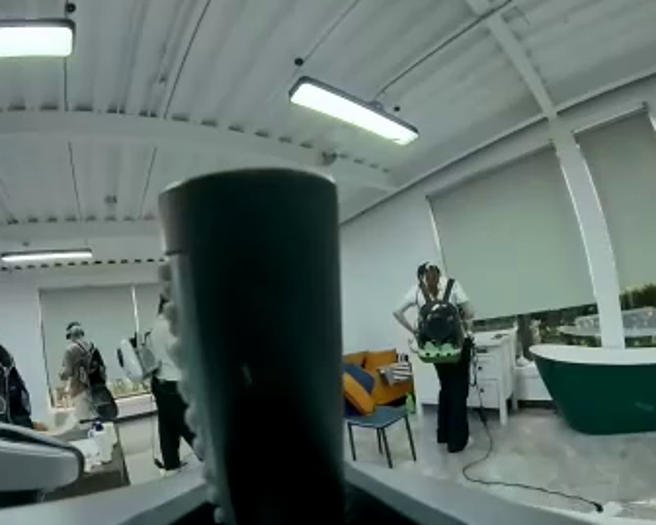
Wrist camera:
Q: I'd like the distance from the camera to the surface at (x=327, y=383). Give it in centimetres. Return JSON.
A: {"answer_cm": 6.2}
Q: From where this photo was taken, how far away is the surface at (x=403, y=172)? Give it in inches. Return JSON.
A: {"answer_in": 133.2}
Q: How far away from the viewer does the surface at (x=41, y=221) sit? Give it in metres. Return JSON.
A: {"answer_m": 2.482}
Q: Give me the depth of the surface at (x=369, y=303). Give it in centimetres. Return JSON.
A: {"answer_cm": 406.6}
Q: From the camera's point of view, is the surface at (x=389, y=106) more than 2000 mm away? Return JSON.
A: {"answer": true}
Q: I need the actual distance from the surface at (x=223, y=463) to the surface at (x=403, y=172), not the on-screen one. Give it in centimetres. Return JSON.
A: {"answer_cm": 361.2}
